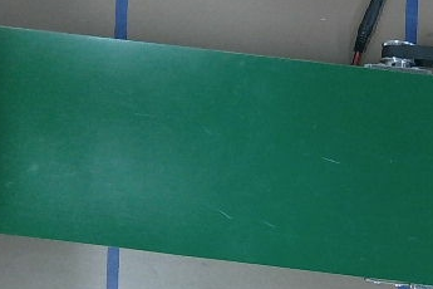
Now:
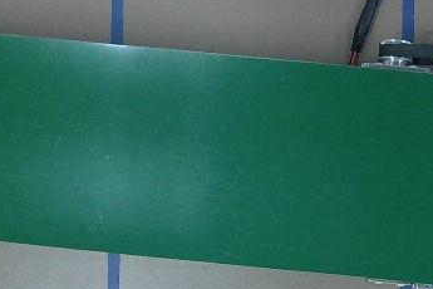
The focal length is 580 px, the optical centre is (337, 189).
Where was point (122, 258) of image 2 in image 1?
[121, 252]
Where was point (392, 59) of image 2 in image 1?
[394, 60]
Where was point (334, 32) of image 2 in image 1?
[337, 32]
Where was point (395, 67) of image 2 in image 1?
[398, 68]
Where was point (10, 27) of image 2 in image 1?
[14, 20]
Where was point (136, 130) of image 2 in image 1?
[138, 125]
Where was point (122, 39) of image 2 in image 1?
[126, 34]
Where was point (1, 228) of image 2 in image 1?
[2, 220]
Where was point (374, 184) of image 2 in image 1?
[374, 184]
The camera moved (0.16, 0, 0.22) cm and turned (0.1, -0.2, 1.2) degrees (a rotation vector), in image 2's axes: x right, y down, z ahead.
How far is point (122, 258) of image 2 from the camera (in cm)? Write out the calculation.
Match in image 1: (121, 252)
Lens distortion: small
Corrected for the turn = (121, 252) rotated by (-0.1, 0.2, -1.2) degrees = (125, 257)
Shift in x = 125 - 122 = 3 px, too small to triangulate
Estimated depth ≈ 48.5 cm
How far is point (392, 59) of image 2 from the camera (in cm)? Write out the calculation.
Match in image 1: (394, 60)
Lens distortion: small
Corrected for the turn = (394, 60) rotated by (-0.1, 0.2, -1.2) degrees = (393, 60)
Shift in x = 393 - 392 = 1 px, too small to triangulate
Estimated depth ≈ 43.4 cm
